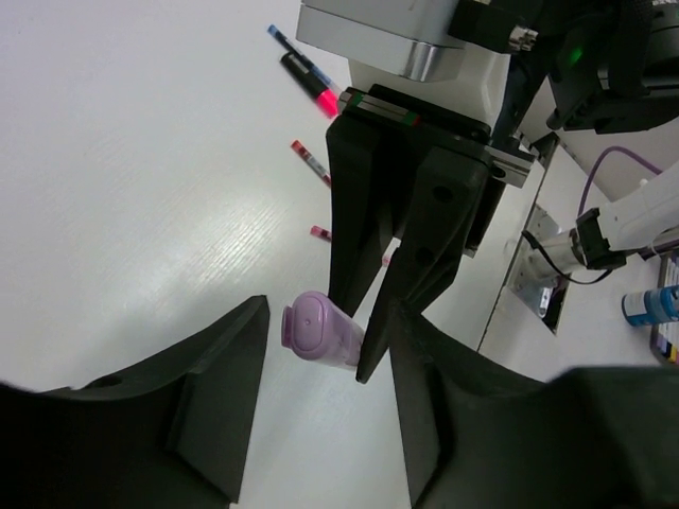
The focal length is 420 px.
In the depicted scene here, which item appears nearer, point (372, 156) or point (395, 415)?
point (372, 156)

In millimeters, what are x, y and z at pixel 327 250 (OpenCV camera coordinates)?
(-20, -5, 517)

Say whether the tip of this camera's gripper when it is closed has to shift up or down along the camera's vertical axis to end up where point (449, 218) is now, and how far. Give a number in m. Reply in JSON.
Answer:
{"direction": "up", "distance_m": 0.032}

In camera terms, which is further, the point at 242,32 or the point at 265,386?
the point at 242,32

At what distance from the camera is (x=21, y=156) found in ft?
1.265

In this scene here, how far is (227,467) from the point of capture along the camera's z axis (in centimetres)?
9.8

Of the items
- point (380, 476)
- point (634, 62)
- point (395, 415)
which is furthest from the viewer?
point (395, 415)

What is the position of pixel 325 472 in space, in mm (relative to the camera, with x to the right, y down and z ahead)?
(-19, 229, 436)

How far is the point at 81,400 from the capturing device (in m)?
0.045

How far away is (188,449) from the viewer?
0.074 metres

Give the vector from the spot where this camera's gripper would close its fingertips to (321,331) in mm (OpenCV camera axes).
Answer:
(0, 7, -11)

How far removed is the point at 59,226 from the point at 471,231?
0.374 meters

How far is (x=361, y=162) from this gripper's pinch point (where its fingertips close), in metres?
0.057

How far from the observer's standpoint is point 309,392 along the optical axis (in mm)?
453

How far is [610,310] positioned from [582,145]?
0.340 meters

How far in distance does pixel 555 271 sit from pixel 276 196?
47.5cm

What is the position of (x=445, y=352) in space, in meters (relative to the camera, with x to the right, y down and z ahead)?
(0.023, 0.022, 0.092)

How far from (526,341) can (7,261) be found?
652 millimetres

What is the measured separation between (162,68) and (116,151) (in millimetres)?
125

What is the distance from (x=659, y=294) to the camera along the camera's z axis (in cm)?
74.7

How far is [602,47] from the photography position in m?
0.191

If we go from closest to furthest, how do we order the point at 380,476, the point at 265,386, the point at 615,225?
1. the point at 265,386
2. the point at 380,476
3. the point at 615,225

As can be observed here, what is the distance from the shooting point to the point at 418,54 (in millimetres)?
100

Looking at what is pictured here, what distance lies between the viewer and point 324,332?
139mm

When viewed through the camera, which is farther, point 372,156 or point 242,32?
point 242,32

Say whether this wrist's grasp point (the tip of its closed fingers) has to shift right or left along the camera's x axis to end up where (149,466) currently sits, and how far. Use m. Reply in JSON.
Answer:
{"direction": "left", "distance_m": 0.022}

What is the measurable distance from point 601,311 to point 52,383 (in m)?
0.830
